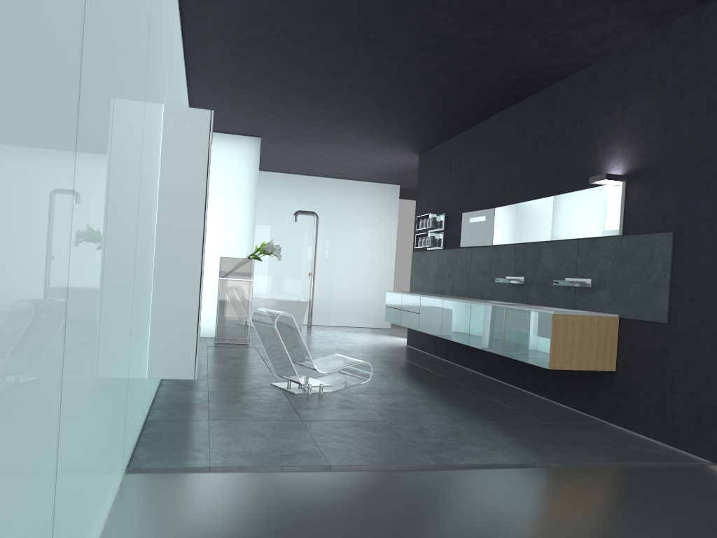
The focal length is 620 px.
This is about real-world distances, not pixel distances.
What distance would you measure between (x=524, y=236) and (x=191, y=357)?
4675 mm

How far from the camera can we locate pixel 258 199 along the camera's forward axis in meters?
15.4

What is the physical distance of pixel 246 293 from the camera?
10.8m

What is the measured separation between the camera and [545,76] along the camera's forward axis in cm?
729

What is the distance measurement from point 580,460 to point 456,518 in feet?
5.66

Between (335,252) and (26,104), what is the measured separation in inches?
571

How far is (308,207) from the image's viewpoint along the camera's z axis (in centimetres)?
1569

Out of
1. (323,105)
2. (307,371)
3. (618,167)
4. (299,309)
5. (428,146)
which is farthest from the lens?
(299,309)

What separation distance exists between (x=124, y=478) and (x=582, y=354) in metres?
4.25

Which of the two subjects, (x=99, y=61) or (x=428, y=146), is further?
(x=428, y=146)

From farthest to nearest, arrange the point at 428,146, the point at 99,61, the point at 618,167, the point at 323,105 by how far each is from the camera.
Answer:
the point at 428,146
the point at 323,105
the point at 618,167
the point at 99,61

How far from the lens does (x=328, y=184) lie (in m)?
15.8

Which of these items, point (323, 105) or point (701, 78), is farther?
point (323, 105)

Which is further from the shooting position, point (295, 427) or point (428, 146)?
point (428, 146)

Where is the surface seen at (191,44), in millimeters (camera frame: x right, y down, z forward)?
(-1885, -2686, 7008)

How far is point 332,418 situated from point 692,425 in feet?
9.94

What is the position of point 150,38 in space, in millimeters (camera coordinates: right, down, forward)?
(-1265, -1483, 3781)

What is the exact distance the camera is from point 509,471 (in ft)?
14.5

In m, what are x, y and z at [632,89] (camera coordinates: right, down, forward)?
(2.70, -1.90, 6.12)

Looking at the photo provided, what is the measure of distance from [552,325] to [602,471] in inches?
66.6

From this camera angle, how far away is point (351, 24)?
616cm

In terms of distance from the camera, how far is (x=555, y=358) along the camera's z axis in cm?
593

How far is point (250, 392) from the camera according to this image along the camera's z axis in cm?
654
